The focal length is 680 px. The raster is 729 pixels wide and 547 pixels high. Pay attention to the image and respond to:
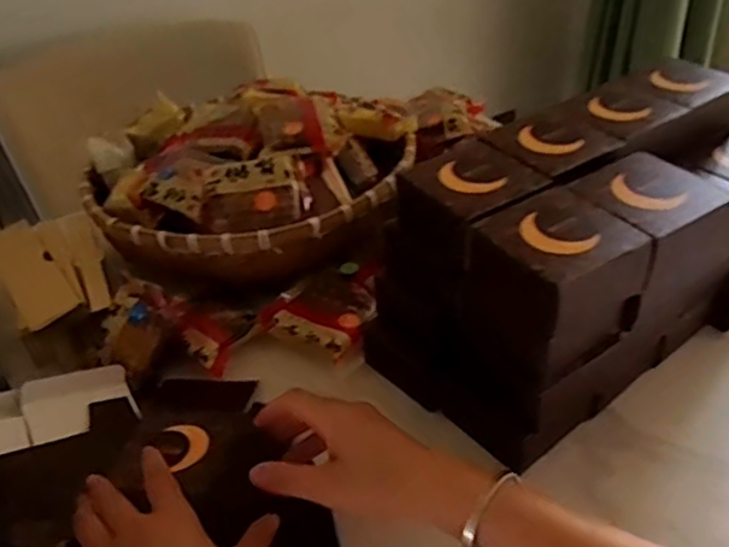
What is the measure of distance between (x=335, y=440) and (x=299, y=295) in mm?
249

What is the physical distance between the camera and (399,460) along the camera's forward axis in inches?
16.26

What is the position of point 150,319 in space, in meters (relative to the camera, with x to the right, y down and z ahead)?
(-0.192, 0.041, 0.611)

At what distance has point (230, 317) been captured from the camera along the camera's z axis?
63.0 cm

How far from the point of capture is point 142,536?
425 millimetres

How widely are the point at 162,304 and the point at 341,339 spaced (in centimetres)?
16.6

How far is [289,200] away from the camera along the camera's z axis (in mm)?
630

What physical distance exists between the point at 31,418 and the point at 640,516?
0.47 meters

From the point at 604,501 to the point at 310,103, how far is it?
1.489 ft

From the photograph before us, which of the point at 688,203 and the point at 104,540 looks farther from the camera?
the point at 688,203

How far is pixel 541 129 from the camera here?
0.57 m

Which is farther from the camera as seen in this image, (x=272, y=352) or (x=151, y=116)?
(x=151, y=116)

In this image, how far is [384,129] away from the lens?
740 millimetres

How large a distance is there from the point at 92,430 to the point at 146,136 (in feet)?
1.21

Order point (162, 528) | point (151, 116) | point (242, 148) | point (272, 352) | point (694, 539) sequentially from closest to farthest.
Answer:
point (162, 528) → point (694, 539) → point (272, 352) → point (242, 148) → point (151, 116)

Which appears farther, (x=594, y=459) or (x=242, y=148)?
(x=242, y=148)

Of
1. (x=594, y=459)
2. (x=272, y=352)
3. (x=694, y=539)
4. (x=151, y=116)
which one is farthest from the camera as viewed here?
(x=151, y=116)

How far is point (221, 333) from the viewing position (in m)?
0.62

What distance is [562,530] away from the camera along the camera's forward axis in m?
0.38

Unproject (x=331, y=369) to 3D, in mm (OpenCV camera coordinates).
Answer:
(-29, 85, 607)

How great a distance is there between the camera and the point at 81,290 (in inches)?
25.41

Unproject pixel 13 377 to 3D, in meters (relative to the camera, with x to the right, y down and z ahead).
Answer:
(-0.322, 0.096, 0.627)

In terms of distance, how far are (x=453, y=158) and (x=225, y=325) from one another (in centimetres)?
25.8
